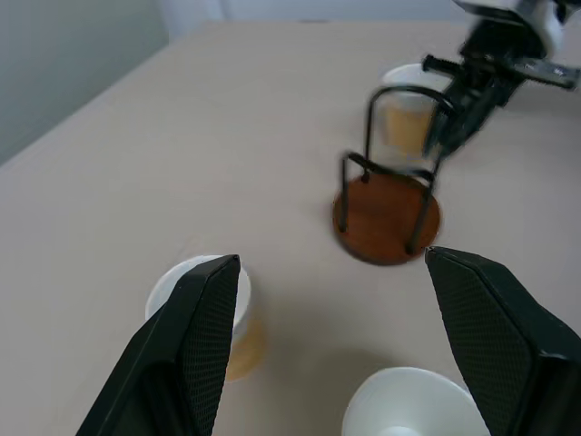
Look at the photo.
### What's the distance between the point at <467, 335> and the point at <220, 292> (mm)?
about 58 mm

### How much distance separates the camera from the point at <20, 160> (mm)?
about 528 mm

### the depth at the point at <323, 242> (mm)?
about 346 mm

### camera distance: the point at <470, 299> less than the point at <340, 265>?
yes

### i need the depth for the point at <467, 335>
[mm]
about 81 mm

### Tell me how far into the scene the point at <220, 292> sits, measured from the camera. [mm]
about 87 mm

